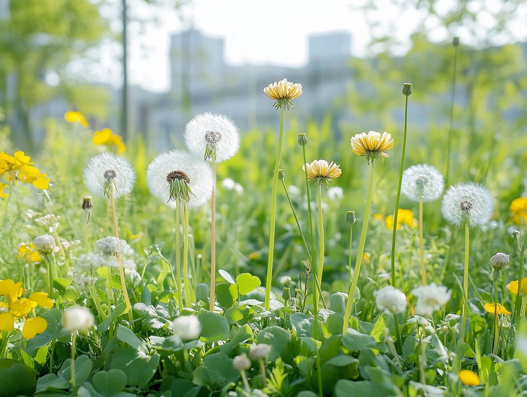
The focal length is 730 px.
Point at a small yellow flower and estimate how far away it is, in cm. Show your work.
Position in the image: (372, 145)
Endpoints: (351, 144), (393, 145)
Apparent size = √((393 - 351)² + (145 - 144)²) = 42 px
Physical size ≈ 3.0 cm
Distance from the camera = focal length × physical size / apparent size = 730 × 3.0 / 42 = 52.1 cm
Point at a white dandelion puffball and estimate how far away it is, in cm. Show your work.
Position in the image: (180, 166)
Endpoints: (146, 170), (213, 184)
Apparent size = √((213 - 146)² + (184 - 170)²) = 68 px
Physical size ≈ 5.4 cm
Distance from the camera = focal length × physical size / apparent size = 730 × 5.4 / 68 = 58.0 cm
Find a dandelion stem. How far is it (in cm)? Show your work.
Position in the image: (273, 214)
Endpoints: (267, 309), (282, 106)
Apparent size = √((282 - 267)² + (309 - 106)²) = 204 px
Physical size ≈ 16.3 cm
Distance from the camera = focal length × physical size / apparent size = 730 × 16.3 / 204 = 58.3 cm
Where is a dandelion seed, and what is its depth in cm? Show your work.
Position in the image: (467, 204)
Endpoints: (441, 204), (493, 204)
Apparent size = 493 - 441 = 52 px
Physical size ≈ 4.2 cm
Distance from the camera = focal length × physical size / apparent size = 730 × 4.2 / 52 = 59.0 cm
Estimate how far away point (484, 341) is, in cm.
64.1
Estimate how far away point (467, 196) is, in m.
0.592
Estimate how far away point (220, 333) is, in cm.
54.6
